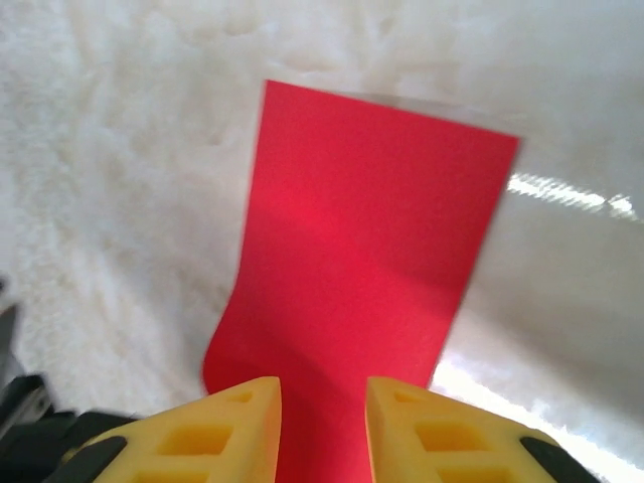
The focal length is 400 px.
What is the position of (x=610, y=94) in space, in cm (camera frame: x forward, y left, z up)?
(8.2, -6.0, 3.2)

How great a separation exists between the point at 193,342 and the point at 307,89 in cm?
14.3

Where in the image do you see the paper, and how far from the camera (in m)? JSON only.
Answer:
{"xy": [372, 231], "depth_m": 0.125}

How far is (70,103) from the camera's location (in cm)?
26.5

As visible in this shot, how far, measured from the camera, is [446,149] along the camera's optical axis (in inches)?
4.17

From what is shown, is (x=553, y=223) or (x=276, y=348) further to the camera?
(x=276, y=348)

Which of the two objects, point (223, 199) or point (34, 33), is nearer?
point (223, 199)

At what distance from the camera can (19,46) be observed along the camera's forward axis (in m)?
0.32

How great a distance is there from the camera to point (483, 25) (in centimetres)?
9.5

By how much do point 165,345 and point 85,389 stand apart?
0.17m

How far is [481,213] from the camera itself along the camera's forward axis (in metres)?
0.10

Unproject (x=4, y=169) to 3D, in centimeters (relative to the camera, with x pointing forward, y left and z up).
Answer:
(40.2, 32.7, 7.8)

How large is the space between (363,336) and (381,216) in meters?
0.04

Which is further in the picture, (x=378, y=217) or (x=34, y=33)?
(x=34, y=33)

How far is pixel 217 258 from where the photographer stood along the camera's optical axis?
182 millimetres

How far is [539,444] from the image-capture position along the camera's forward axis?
0.06 m

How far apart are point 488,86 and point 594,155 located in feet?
0.10

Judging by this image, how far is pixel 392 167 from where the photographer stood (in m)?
0.12
